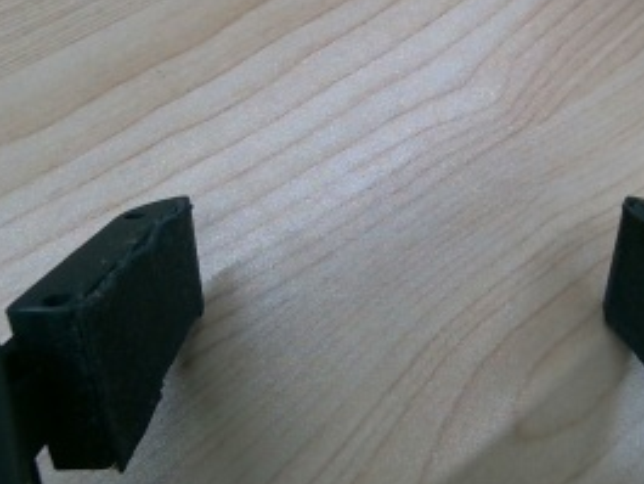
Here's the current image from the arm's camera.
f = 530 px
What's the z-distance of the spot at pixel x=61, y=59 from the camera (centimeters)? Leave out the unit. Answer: 13.1
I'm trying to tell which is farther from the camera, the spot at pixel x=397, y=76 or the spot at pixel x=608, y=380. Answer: spot at pixel x=397, y=76
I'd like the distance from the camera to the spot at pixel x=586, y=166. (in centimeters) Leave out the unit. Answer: 11.0
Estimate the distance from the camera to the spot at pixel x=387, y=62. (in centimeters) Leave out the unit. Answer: 12.6
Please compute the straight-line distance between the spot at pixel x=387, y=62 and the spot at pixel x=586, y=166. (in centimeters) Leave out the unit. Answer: 5.2
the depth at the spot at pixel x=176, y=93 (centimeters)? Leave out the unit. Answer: 12.5
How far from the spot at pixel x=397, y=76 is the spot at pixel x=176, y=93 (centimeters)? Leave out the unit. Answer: 5.1
